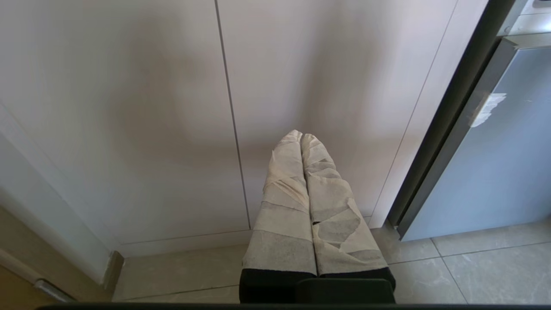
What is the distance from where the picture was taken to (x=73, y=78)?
1.721 ft

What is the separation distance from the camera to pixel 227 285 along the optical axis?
99.2 centimetres

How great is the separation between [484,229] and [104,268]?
142.9 centimetres

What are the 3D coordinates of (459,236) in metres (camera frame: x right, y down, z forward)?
(0.746, 0.317, 1.125)

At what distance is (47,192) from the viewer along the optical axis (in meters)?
0.681

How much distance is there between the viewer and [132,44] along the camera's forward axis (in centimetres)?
50.0

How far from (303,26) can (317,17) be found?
31mm

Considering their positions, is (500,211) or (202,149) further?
(500,211)

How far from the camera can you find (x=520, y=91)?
619 millimetres

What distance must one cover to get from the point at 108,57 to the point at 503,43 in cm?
77.9

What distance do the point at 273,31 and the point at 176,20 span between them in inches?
6.75

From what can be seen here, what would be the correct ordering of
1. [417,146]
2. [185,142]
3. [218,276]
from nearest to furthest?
[185,142] < [417,146] < [218,276]

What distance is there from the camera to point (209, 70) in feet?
1.828

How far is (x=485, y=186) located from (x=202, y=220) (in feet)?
2.976

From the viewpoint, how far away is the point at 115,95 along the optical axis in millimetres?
564

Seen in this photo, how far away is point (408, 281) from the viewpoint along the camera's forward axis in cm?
101.6

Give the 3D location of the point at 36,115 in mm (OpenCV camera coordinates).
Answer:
(-476, -85, 562)

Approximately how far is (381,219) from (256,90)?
2.568 ft

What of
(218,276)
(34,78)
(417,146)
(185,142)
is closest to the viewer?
(34,78)

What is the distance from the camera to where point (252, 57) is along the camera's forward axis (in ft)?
1.808

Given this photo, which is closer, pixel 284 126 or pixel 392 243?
pixel 284 126

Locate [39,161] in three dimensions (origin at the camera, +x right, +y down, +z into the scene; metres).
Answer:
(-0.535, 0.009, 0.638)

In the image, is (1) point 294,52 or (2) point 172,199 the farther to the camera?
(2) point 172,199
